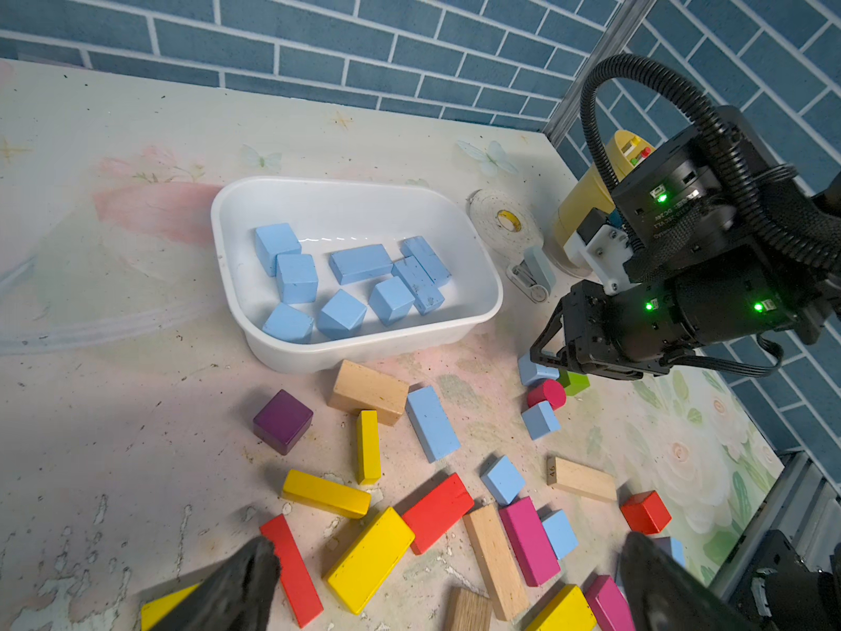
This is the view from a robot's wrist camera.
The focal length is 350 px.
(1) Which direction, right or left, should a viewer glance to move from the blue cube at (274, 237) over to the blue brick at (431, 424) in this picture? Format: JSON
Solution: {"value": "right"}
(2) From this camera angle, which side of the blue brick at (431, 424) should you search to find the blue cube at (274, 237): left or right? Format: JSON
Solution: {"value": "left"}
